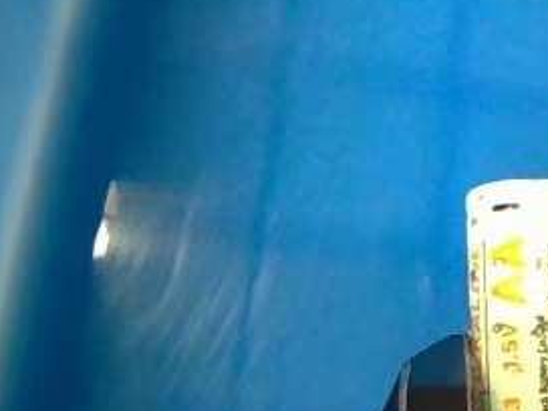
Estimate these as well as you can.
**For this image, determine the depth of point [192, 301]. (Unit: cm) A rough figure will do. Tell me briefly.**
11 cm, roughly.

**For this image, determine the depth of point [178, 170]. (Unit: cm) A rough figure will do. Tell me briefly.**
11 cm, roughly.

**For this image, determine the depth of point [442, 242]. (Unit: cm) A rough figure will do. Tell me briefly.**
11 cm, roughly.

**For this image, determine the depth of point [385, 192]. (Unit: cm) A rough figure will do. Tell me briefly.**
12 cm, roughly.

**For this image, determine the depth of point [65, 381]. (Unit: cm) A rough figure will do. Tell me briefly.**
10 cm, roughly.

